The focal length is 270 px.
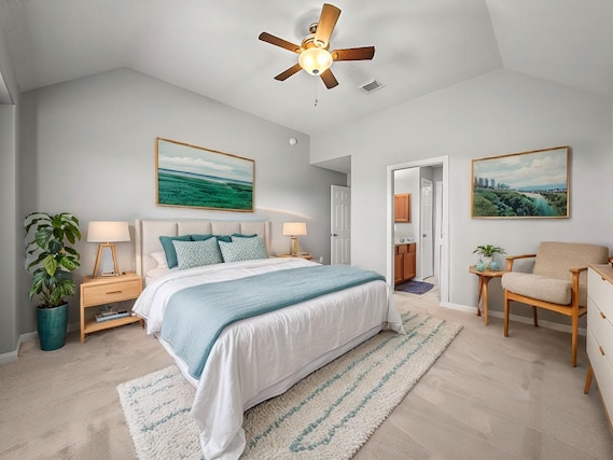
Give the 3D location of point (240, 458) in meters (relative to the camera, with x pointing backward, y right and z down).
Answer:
(-1.37, -0.33, 1.15)

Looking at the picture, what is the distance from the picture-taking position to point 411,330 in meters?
2.90

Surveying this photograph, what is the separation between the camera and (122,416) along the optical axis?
168 centimetres

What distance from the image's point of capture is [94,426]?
161 cm

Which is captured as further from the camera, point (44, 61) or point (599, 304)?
point (44, 61)

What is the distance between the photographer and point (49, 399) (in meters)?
1.86

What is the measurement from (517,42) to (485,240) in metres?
2.14

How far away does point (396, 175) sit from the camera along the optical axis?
18.7 ft

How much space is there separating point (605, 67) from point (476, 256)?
2.16 meters

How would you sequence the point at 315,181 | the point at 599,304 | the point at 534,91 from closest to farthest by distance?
1. the point at 599,304
2. the point at 534,91
3. the point at 315,181

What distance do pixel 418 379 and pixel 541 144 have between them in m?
2.97

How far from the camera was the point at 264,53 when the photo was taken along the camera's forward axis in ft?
9.70

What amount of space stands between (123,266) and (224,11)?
2.92 metres

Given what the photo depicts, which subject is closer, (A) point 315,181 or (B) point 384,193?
(B) point 384,193

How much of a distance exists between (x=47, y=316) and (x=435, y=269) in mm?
6271

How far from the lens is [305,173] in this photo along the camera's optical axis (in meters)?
5.45

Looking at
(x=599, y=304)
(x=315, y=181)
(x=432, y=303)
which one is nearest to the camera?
(x=599, y=304)

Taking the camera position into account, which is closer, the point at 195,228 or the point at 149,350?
the point at 149,350

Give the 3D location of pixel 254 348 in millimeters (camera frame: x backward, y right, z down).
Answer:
(-1628, -308, 712)

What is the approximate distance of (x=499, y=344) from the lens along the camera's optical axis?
2.58 metres

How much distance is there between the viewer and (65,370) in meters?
2.22

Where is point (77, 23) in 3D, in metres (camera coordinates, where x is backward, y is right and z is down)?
(-2.24, -1.87, -1.69)

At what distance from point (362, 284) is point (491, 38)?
9.14 feet
